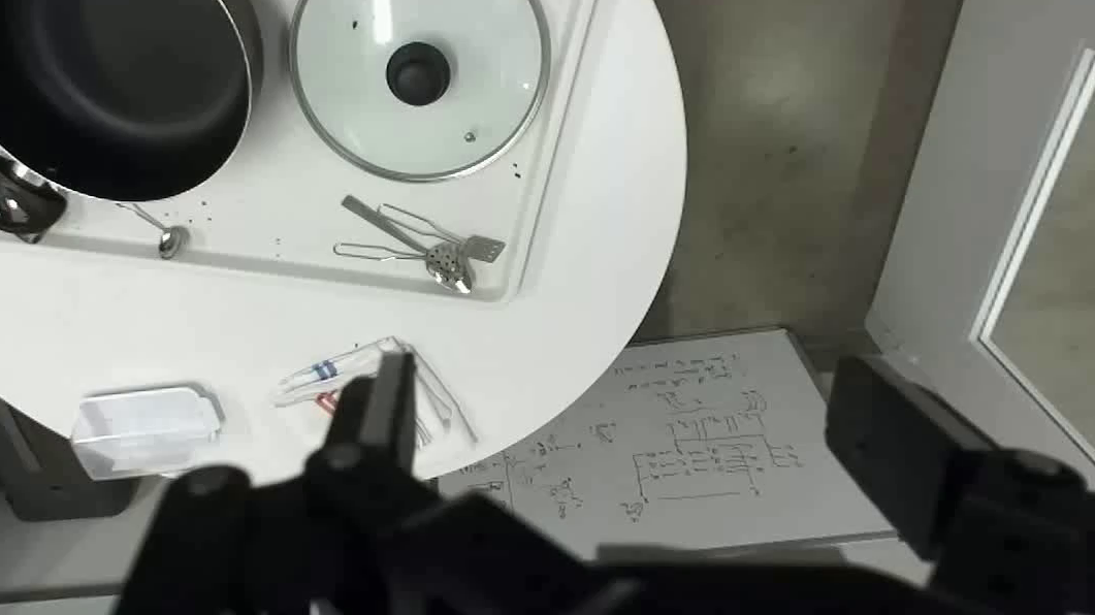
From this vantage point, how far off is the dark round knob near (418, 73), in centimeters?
About 68.3 cm.
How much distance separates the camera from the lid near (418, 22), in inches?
That's 27.9 in.
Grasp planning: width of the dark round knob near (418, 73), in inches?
The dark round knob near (418, 73): about 2.2 in.
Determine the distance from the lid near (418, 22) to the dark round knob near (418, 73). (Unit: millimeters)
Approximately 61 mm.
